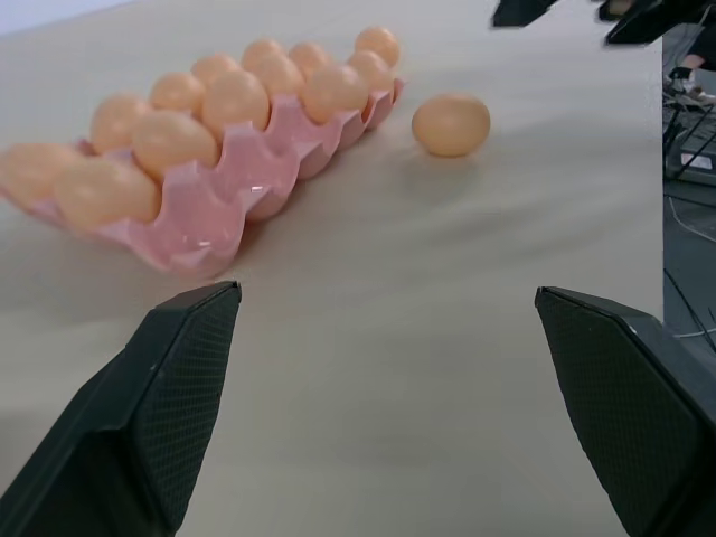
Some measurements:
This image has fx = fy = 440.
**Question:** How far apart are pixel x=375, y=65 and pixel x=189, y=78 in real space, point to point in meters? Answer in JSON.
**Answer:** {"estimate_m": 0.113}

**Question:** Depth comparison between pixel x=165, y=320 and pixel x=47, y=144: which is farther? Answer in JSON.
**Answer:** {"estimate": "pixel x=47, y=144"}

**Question:** Between pixel x=162, y=114 and pixel x=375, y=65, which is nearer the lens? Answer in JSON.
**Answer:** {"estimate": "pixel x=162, y=114"}

**Question:** Of pixel x=262, y=191 and pixel x=189, y=78, is the latter farther from the camera? Answer in JSON.
**Answer:** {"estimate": true}

